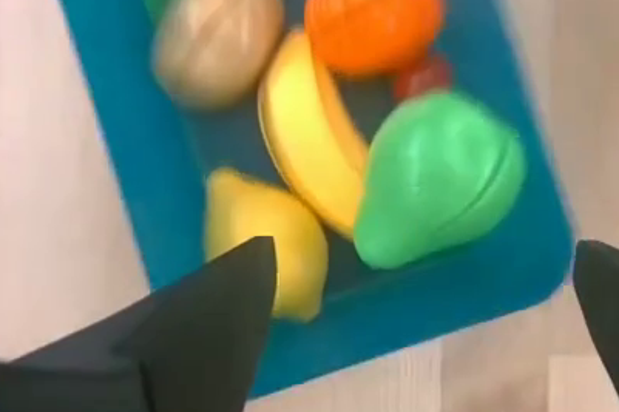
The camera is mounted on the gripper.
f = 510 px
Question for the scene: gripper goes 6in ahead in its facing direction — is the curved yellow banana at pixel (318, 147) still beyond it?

no

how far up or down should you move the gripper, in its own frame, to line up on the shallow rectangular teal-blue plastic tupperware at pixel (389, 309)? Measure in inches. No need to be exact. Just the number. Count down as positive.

2

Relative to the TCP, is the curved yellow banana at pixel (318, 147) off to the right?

no

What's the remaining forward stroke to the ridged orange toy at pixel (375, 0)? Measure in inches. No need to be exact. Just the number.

4

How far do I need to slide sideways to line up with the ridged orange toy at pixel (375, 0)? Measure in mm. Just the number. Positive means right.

-11

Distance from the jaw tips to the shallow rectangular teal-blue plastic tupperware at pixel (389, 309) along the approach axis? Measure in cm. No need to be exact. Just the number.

7

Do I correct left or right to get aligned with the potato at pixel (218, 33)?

left

